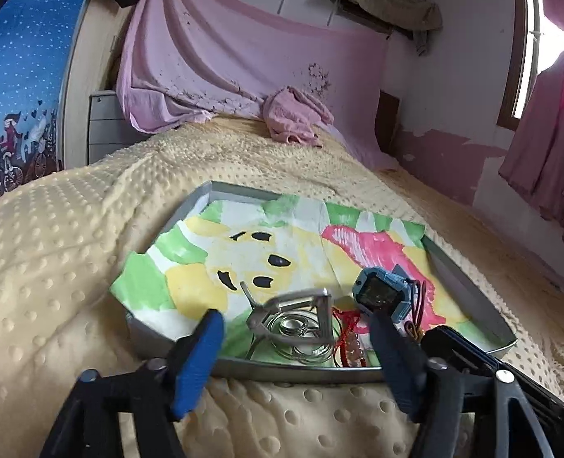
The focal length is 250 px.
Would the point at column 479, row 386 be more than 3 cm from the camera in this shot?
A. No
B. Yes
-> B
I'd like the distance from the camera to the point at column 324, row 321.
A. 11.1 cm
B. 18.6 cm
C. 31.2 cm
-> B
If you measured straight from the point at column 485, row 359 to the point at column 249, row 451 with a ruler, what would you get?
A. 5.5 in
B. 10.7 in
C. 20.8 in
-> A
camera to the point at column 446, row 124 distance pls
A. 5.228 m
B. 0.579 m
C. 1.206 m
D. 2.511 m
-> C
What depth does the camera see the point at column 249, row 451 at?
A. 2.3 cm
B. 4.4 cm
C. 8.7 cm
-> C
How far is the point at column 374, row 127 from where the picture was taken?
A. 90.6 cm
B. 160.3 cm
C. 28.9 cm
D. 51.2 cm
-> B
